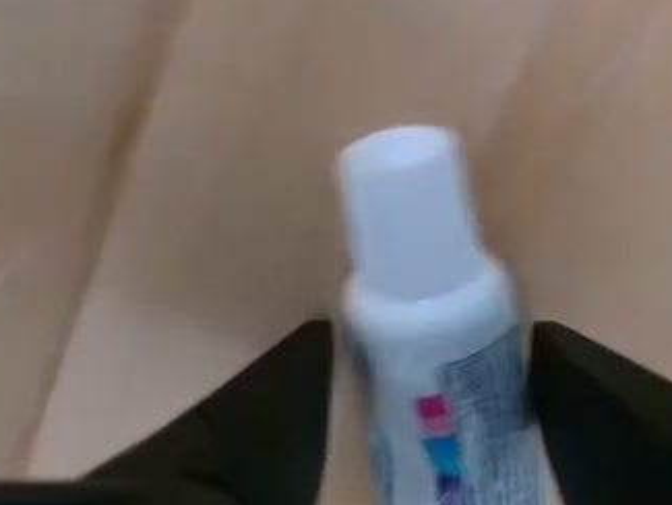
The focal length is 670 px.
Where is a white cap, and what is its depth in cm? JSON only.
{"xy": [400, 191], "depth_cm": 8.7}
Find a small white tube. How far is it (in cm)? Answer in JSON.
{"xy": [429, 421], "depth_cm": 9.4}
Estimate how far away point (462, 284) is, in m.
0.090
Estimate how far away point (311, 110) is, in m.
0.086
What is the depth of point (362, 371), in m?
0.096
